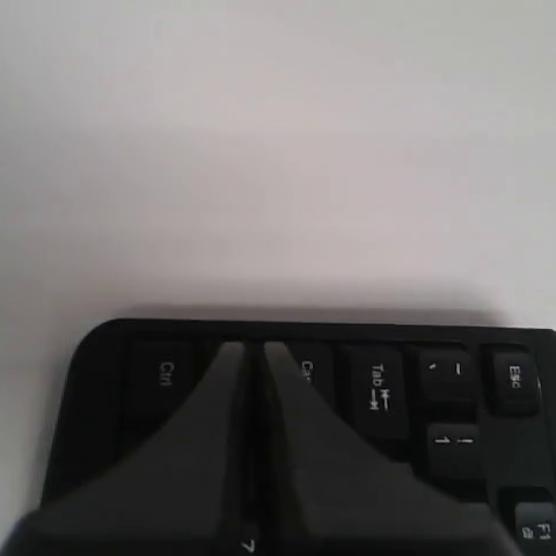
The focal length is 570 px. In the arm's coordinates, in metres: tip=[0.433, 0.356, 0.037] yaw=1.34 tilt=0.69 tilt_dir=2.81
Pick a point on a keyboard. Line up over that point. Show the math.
Keyboard: pixel (378, 388)
Going straight down, the gripper lands at: (233, 425)
Gap right in the image ≈ 0.036 m
Gap up in the image ≈ 0.008 m
Image right, in the arm's axes = (cos(yaw), sin(yaw)) = (cos(1.34), sin(1.34)) = (0.229, 0.973)
Image up, in the arm's axes = (-sin(yaw), cos(yaw)) = (-0.973, 0.229)
Move = gap right × image right + gap up × image up = 0.036 × (0.229, 0.973) + 0.008 × (-0.973, 0.229) = (0.000, 0.037) m
Goal = tip + move = (0.433, 0.356) + (0.000, 0.037) = (0.433, 0.393) m
Distance to move = √(0.000² + 0.037²) = 0.037 m
Already lined up (within 0.02 m)? 0.037 ≥ 0.02, so no
